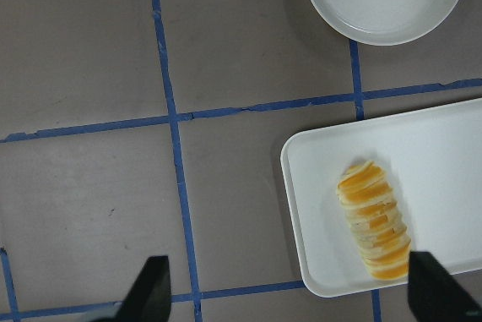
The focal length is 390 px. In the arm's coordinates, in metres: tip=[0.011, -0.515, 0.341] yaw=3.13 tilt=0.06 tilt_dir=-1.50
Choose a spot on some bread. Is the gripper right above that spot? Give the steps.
Bread: at (378, 229)
Where the gripper would land: (269, 156)
Offset right in the image ~ 0.128 m
Offset up in the image ~ -0.087 m
Image right, in the arm's axes = (cos(yaw), sin(yaw)) = (cos(3.13), sin(3.13)) = (-1.000, 0.012)
Image up, in the arm's axes = (-sin(yaw), cos(yaw)) = (-0.012, -1.000)
Move = offset right * image right + offset up * image up = 0.128 * (-1.000, 0.012) + (-0.087) * (-0.012, -1.000) = (-0.127, 0.089) m
New position = tip + move = (0.011, -0.515) + (-0.127, 0.089) = (-0.116, -0.426) m
Length of the move = sqrt((-0.127)**2 + 0.089**2) = 0.155 m
Lined up (within 0.02 m)? 0.155 >= 0.02, so no
